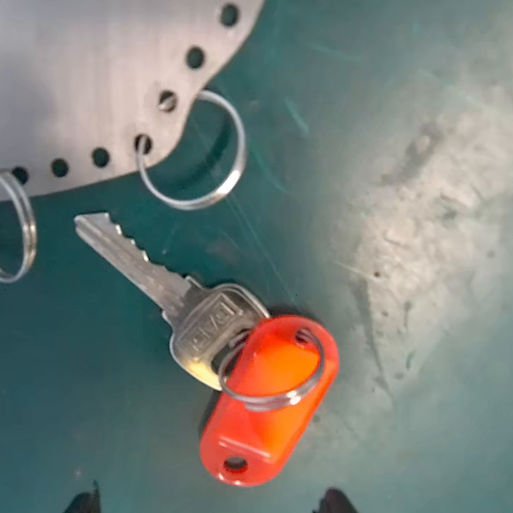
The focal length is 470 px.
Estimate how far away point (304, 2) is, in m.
0.092
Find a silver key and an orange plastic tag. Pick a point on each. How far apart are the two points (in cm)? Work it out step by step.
Silver key: pixel (213, 316), depth ≈ 11.1 cm
Orange plastic tag: pixel (250, 440), depth ≈ 11.4 cm
Difference across the image ≈ 2.9 cm
Depth difference = 11.4 − 11.1 = 0.3 cm
Distance = √(difference across the image² + depth difference²) = √(2.9² + 0.3²) = 2.9 cm
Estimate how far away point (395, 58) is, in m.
0.093
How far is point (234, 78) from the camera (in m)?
0.097
